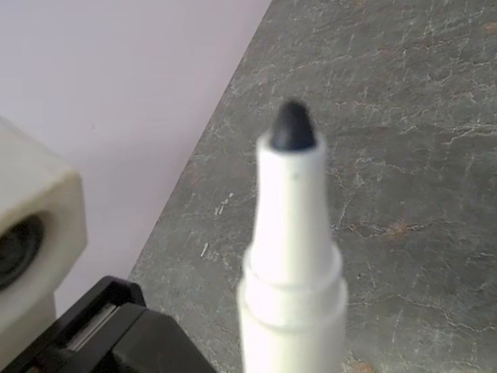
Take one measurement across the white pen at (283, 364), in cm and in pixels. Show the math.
True size ~ 1.2 cm
Edges: (243, 364), (341, 364)
Size in the image = 341 - 243 = 98 px
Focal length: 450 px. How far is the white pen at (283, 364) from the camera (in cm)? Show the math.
Distance from the camera = focal length * true size / size in the image = 450 * 1.2 / 98 = 5.5 cm
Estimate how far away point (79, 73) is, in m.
0.61
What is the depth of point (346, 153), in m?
0.42
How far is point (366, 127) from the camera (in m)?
0.42
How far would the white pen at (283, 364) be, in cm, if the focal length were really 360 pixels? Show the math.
Distance from the camera = focal length * true size / size in the image = 360 * 1.2 / 98 = 4.4 cm
